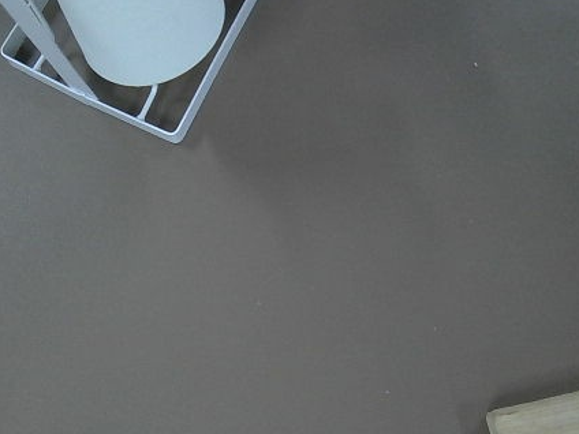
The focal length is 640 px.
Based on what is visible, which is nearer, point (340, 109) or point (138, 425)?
point (138, 425)

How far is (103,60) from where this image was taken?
0.303 meters

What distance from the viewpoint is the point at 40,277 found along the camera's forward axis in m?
0.379

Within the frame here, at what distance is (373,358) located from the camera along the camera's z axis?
362 mm

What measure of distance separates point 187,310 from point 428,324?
5.48 inches

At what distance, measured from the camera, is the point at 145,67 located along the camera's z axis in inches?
11.85

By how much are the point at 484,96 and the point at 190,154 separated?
0.181m

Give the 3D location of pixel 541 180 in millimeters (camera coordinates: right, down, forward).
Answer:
(146, -20, 385)

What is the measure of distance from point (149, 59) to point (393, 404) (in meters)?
0.225

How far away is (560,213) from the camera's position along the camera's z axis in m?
0.380

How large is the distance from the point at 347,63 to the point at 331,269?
5.14 inches

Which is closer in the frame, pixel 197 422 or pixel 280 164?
pixel 197 422

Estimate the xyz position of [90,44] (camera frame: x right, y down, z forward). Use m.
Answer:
(-0.092, -0.080, 0.296)

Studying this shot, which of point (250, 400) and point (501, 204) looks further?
point (501, 204)

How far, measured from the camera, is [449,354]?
1.185 feet

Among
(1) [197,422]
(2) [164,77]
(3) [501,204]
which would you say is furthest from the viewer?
(3) [501,204]

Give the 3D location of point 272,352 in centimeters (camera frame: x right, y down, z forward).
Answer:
(-1.0, 7.9, 36.4)

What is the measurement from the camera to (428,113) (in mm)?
397

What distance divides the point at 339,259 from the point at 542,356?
0.124m

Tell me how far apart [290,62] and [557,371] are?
24.0 cm

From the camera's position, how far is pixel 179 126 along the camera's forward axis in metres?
0.387

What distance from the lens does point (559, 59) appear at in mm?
403

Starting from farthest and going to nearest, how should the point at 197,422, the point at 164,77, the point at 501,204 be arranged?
the point at 501,204
the point at 197,422
the point at 164,77
